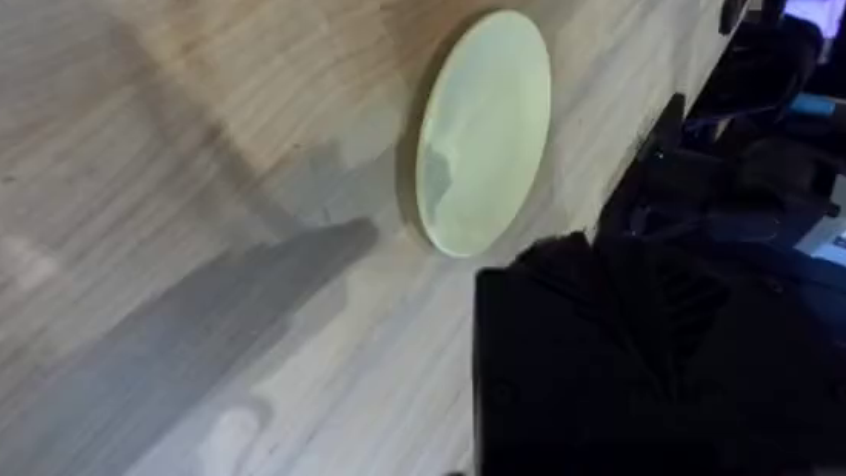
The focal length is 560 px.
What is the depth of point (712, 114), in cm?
126.5
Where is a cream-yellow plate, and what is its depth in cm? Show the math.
Pixel: (488, 111)
Edges: (458, 256), (510, 11)
Size in pixels = √((510 - 458)² + (256 - 11)²) = 250 px
Actual size ≈ 11.4 cm
Distance = focal length · actual size / size in pixels = 560 · 11.4 / 250 = 25.5 cm
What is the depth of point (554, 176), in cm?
36.4
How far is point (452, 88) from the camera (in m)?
0.234
